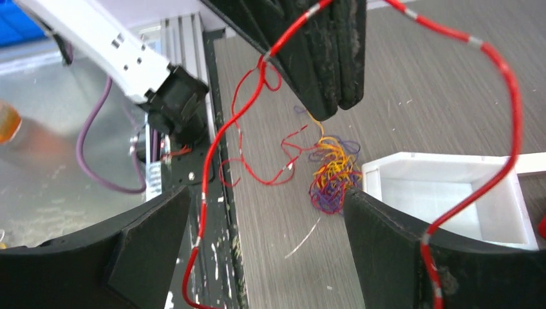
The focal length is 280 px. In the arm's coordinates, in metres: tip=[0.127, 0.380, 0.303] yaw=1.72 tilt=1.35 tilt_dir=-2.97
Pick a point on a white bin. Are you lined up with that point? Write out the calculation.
White bin: at (420, 183)
Going straight down, the gripper lands at: (280, 260)
Offset right in the image ≈ 0.221 m
Offset up in the image ≈ 0.110 m
Image right, in the arm's axes = (cos(yaw), sin(yaw)) = (cos(1.72), sin(1.72)) = (-0.149, 0.989)
Image up, in the arm's axes = (-sin(yaw), cos(yaw)) = (-0.989, -0.149)
Move = offset right × image right + offset up × image up = 0.221 × (-0.149, 0.989) + 0.110 × (-0.989, -0.149) = (-0.142, 0.202) m
Goal = tip + move = (0.127, 0.380) + (-0.142, 0.202) = (-0.015, 0.582) m
Length of the move = √((-0.142)² + 0.202²) = 0.247 m
Lined up (within 0.02 m)? 0.247 ≥ 0.02, so no
